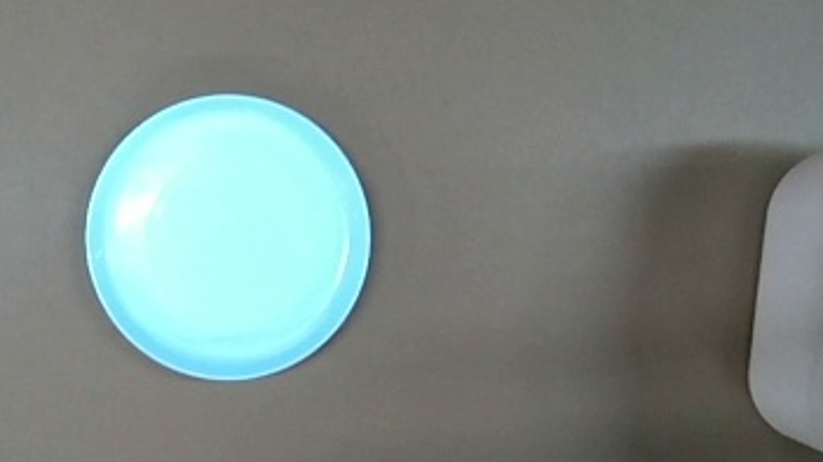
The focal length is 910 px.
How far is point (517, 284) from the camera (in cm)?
62.0
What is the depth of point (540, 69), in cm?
61.0
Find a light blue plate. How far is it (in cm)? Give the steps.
Pixel: (230, 233)
Edges: (228, 94), (228, 378)
Apparent size = 378 − 94 = 284 px
Real size ≈ 18.6 cm
Distance = focal length × real size / apparent size = 910 × 18.6 / 284 = 59.6 cm
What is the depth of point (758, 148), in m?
0.618
